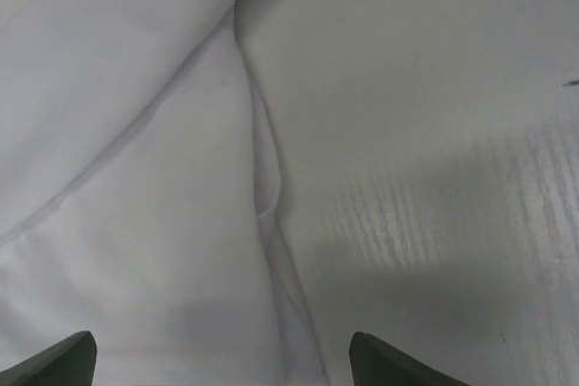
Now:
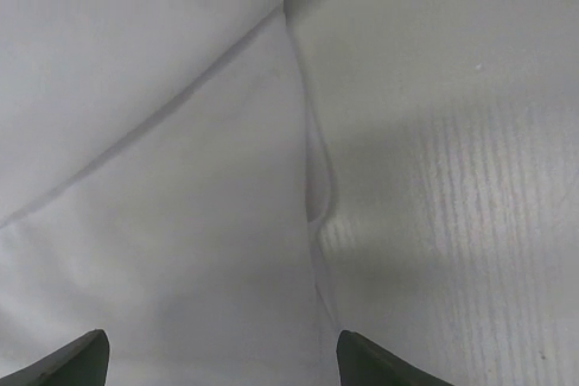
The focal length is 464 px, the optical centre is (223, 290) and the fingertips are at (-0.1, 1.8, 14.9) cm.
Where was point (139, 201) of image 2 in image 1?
[122, 207]
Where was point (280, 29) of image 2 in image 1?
[228, 41]
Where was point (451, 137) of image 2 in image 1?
[380, 120]
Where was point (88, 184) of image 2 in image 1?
[81, 194]
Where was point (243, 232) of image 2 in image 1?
[206, 229]
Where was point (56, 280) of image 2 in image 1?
[59, 283]
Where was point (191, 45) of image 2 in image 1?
[153, 65]
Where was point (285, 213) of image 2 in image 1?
[239, 209]
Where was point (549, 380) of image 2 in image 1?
[514, 363]
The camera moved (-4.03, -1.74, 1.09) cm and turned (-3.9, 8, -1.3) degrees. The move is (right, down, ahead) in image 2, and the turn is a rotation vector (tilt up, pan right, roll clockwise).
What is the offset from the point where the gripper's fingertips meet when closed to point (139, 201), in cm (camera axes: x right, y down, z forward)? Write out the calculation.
Same point in image 1: (122, 207)
Lens distortion: small
With the camera's turn undone = (122, 207) rotated by (3.9, -8, 1.3) degrees = (52, 167)
Parallax in x = 52 - 139 = -87 px
Pixels from centre = 52 - 223 = -171 px
Depth = (focal length · move right - pixels from centre · move ahead) / parallax = (464 · (-4.03) - (-171) · 1.09) / (-87) = (-1869.92 - (-186.39)) / (-87) = -1683.53 / (-87) = 19.4 cm
Right of the camera = (x - centre x) · depth / focal length = (139 - 223) · 19.4 / 464 = -3.5 cm
Down from the camera = (y - centre y) · depth / focal length = (201 - 290) · 19.4 / 464 = -3.7 cm
Offset = (right, down, depth) - fingertips = (-3.5, -3.7, 19.4) - (-0.1, 1.8, 14.9) = (-3.4, -5.5, 4.5) cm
If I closed now, would that point be between the fingertips? no
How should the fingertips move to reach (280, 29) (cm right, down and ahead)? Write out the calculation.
Same point in image 1: (228, 41)
Lens distortion: small
With the camera's turn undone = (228, 41) rotated by (3.9, -8, 1.3) degrees = (168, -4)
Parallax in x = 168 - 280 = -112 px
Pixels from centre = 168 - 223 = -55 px
Depth = (focal length · move right - pixels from centre · move ahead) / parallax = (464 · (-4.03) - (-55) · 1.09) / (-112) = (-1869.92 - (-59.95)) / (-112) = -1809.97 / (-112) = 16.2 cm
Right of the camera = (x - centre x) · depth / focal length = (280 - 223) · 16.2 / 464 = 2.0 cm
Down from the camera = (y - centre y) · depth / focal length = (29 - 290) · 16.2 / 464 = -9.1 cm
Offset = (right, down, depth) - fingertips = (2.0, -9.1, 16.2) - (-0.1, 1.8, 14.9) = (2.1, -10.9, 1.3) cm
If I closed now, would that point be between the fingertips? no
